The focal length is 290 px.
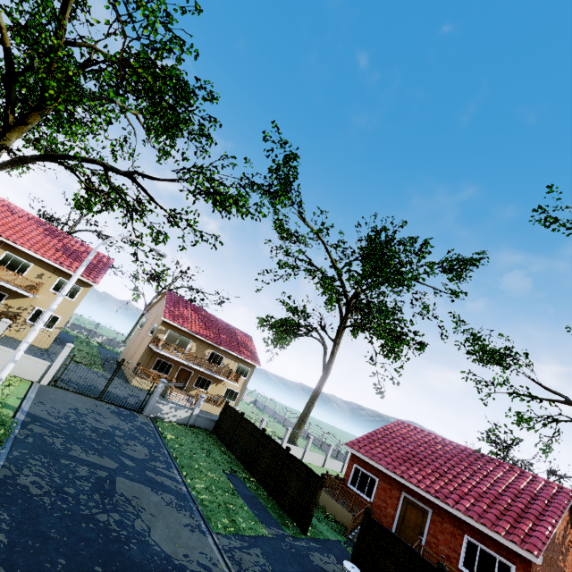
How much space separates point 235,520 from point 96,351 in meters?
31.0

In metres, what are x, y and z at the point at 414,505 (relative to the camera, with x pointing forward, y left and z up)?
(16.09, -7.22, -12.35)

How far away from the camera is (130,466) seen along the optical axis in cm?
1235

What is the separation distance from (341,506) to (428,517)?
4.65 meters

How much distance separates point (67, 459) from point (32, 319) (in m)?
19.4

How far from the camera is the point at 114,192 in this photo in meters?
16.9

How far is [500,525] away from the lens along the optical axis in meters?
13.1

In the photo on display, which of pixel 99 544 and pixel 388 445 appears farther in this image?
pixel 388 445

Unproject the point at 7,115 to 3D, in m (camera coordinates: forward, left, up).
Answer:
(13.33, 12.97, 7.93)

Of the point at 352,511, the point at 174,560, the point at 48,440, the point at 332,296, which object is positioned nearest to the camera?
the point at 174,560

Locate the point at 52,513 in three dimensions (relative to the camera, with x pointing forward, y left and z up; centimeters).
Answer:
(794, 649, -632)

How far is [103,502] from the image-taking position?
9297 millimetres

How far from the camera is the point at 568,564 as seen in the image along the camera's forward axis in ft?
50.8

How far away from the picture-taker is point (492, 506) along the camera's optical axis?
14.4 meters

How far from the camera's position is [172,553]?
857 cm

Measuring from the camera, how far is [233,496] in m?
13.7

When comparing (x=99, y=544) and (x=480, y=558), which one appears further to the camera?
(x=480, y=558)

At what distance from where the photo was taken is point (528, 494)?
15016mm

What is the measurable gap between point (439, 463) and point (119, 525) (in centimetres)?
1762

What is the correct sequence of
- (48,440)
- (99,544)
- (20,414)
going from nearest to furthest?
(99,544)
(48,440)
(20,414)

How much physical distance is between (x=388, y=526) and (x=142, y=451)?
47.0 ft

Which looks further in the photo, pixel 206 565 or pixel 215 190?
pixel 215 190

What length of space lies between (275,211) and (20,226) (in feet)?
93.1
